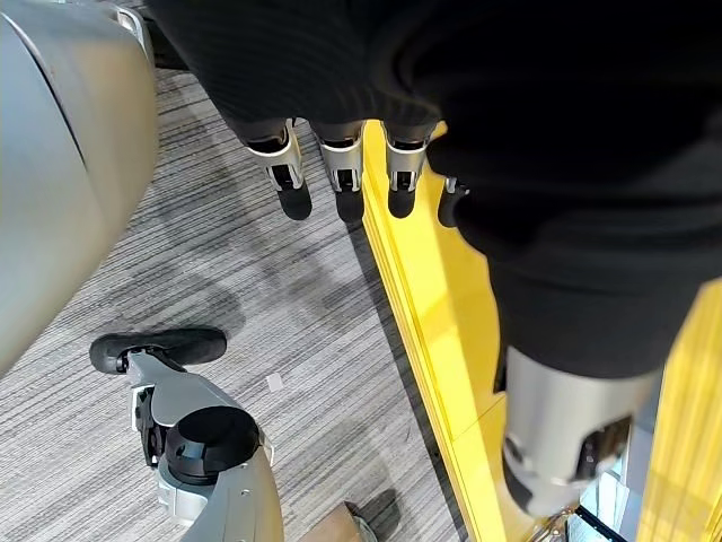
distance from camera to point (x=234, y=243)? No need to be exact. About 61 cm.
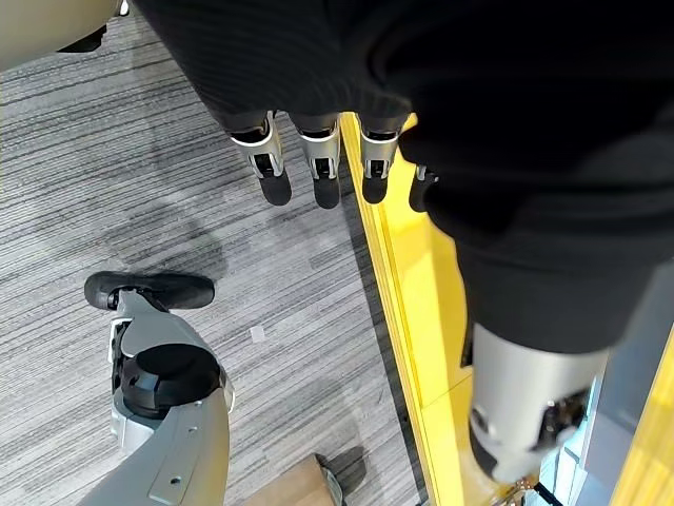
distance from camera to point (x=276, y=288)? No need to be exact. About 68 cm.
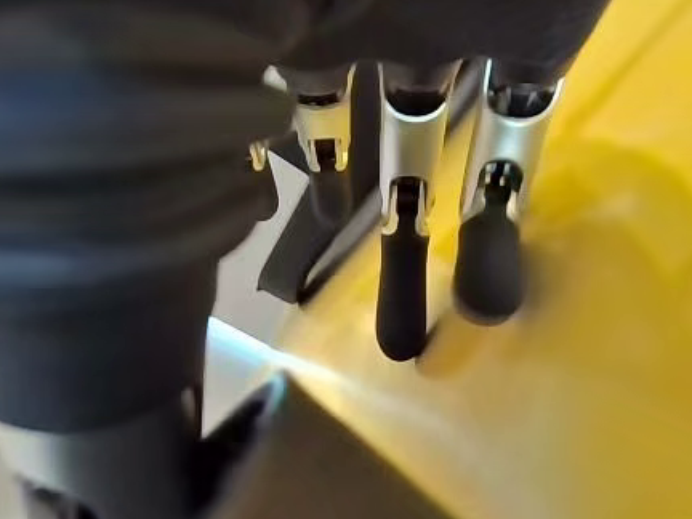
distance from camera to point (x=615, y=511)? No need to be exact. About 11 cm.
